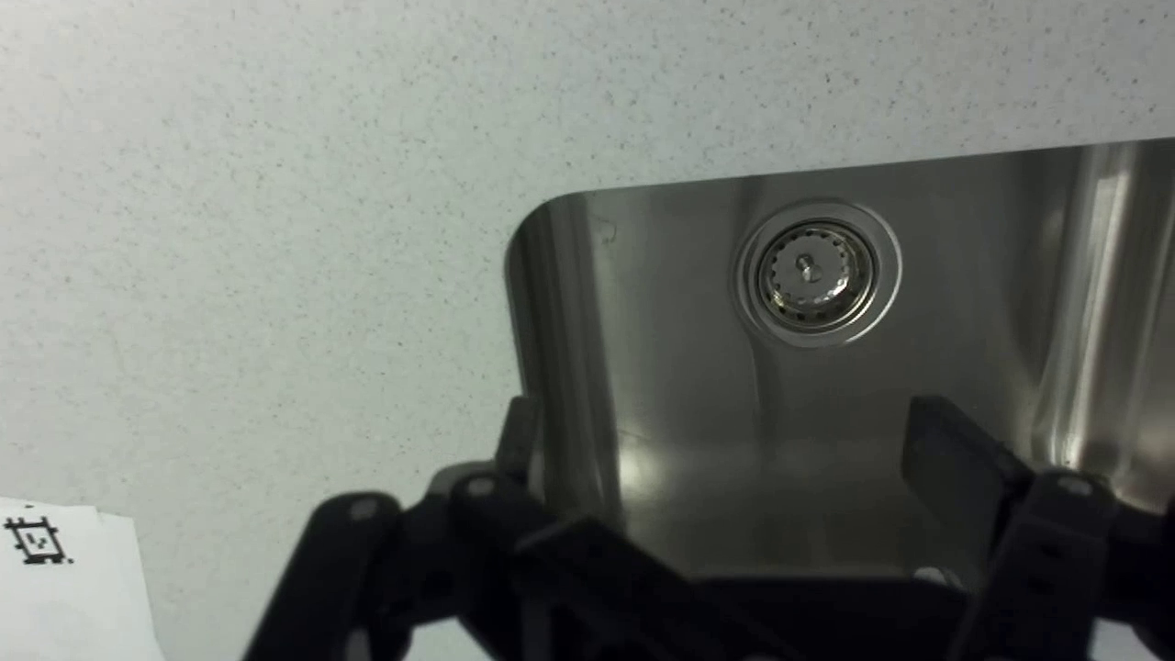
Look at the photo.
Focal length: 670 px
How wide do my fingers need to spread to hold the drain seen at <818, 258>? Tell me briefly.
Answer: Probably around 11.7 centimetres.
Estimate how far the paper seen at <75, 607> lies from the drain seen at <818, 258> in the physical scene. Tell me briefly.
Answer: approx 60.3 centimetres
